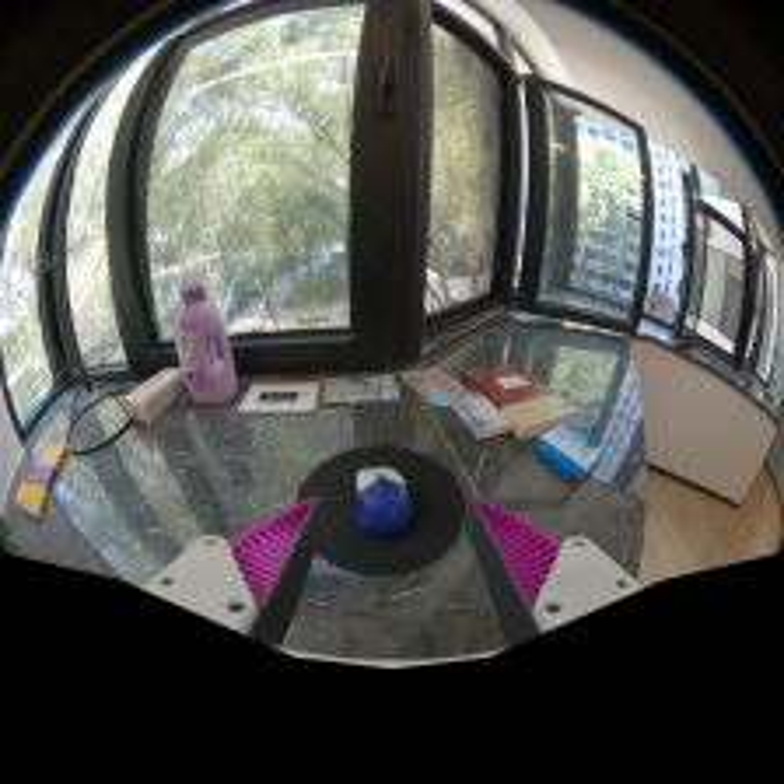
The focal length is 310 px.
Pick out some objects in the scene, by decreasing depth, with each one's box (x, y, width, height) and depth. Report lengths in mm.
1. red book: [462, 364, 91, 46]; 604 mm
2. white box: [452, 396, 59, 45]; 524 mm
3. purple detergent bottle: [175, 270, 63, 132]; 494 mm
4. white box: [122, 368, 64, 56]; 474 mm
5. blue box: [536, 424, 66, 56]; 440 mm
6. round black mouse pad: [298, 444, 168, 134]; 395 mm
7. blue computer mouse: [357, 466, 56, 70]; 333 mm

